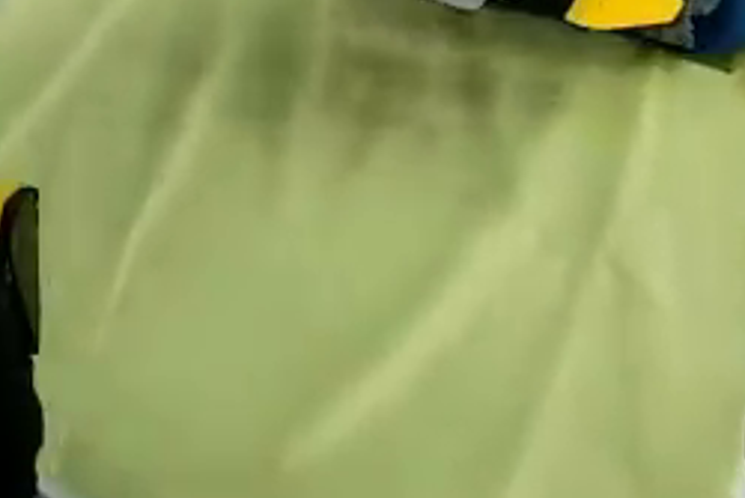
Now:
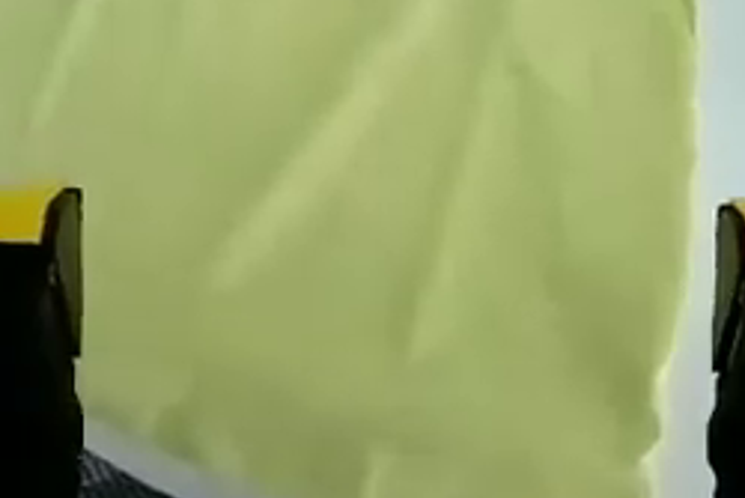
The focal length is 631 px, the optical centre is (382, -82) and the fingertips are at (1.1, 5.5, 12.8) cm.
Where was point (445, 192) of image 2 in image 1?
[535, 388]
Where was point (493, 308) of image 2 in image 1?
out of view
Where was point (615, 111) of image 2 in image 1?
[702, 316]
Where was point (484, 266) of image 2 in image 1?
[565, 460]
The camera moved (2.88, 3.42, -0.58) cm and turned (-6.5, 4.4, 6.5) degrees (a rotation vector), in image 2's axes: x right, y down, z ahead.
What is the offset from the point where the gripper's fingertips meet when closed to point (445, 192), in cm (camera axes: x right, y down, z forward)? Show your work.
In image 1: (535, 388)
Lens distortion: too large to triangulate
Depth ≈ 16.3 cm
Right of the camera ≈ 1.7 cm
Down from the camera ≈ 7.6 cm
Offset = (right, down, depth) - fingertips = (1.7, 7.6, 16.3) - (1.1, 5.5, 12.8) = (0.6, 2.1, 3.5) cm
Is that point where the fingertips would close? no
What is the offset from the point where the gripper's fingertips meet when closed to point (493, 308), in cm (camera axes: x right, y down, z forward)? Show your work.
In image 1: out of view, so can't triangulate
Depth ≈ 13.9 cm
Right of the camera ≈ 2.9 cm
Down from the camera ≈ 10.1 cm
Offset = (right, down, depth) - fingertips = (2.9, 10.1, 13.9) - (1.1, 5.5, 12.8) = (1.8, 4.6, 1.1) cm
Is that point where the fingertips would close? no
